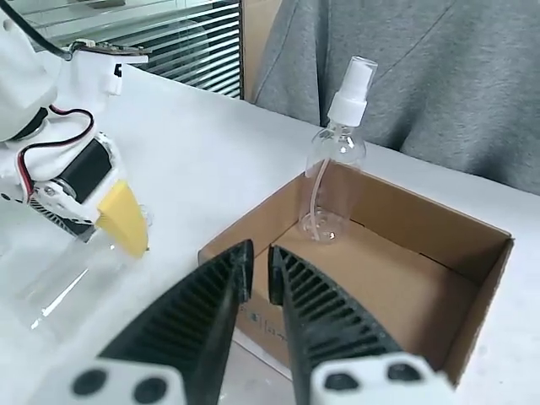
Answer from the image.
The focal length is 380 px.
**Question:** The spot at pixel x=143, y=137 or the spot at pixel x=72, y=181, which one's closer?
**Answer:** the spot at pixel x=72, y=181

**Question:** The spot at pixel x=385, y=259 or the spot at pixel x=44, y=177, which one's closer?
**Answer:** the spot at pixel x=44, y=177

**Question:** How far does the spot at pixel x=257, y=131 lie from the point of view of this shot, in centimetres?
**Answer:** 52.3cm

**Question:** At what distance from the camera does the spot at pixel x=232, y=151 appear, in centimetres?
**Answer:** 47.0cm

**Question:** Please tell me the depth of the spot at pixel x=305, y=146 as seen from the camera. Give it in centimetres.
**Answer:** 50.4cm

